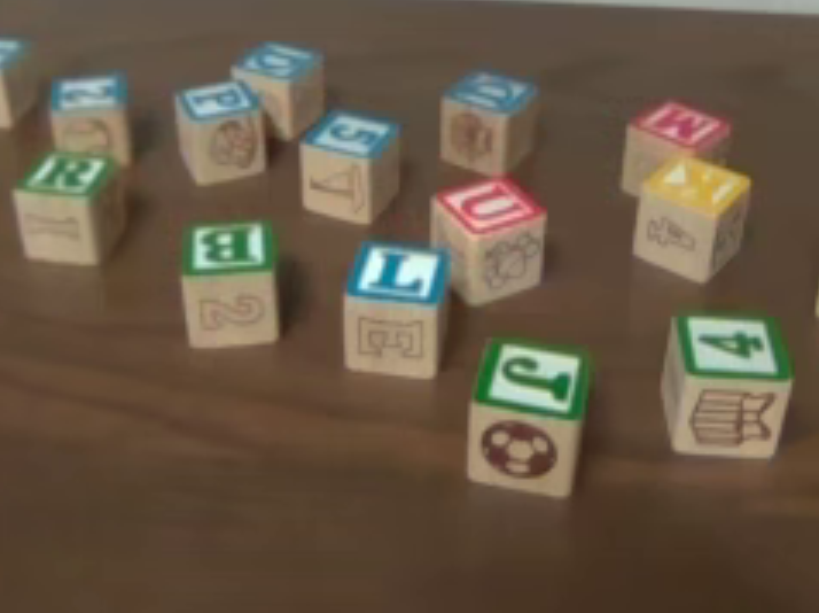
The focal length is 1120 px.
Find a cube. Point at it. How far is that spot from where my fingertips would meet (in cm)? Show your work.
Where the fingertips would meet: pixel (368, 570), depth ≈ 9.5 cm
Cube: pixel (531, 383), depth ≈ 31.3 cm
Forward = object depth − fingertip depth = 31.3 − 9.5 = 21.8 cm
Right of the fingertips ≈ 4.5 cm
Down from the fingertips ≈ 2.8 cm
Distance = √(forward² + right² + down²) = √(21.8² + 4.5² + 2.8²) = 22.4 cm
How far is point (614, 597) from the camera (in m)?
0.288
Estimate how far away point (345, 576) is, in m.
0.295
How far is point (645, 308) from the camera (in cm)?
38.8
